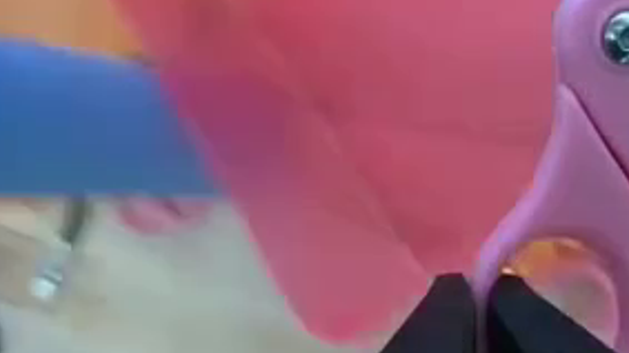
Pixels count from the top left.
Question: The spot at (543, 218): how much farther than the spot at (543, 338)? No need to be exact. Write numbers in words.
Answer: two centimetres

Question: Who is nearer to the camera, the spot at (150, 229) or the spot at (258, 76)?
Answer: the spot at (258, 76)

Question: Which lies at the greater depth: the spot at (396, 114) or the spot at (490, 285)?
Answer: the spot at (396, 114)

Question: what depth is the spot at (207, 9) at
No need to be exact. Write numbers in words.
Answer: thirty centimetres

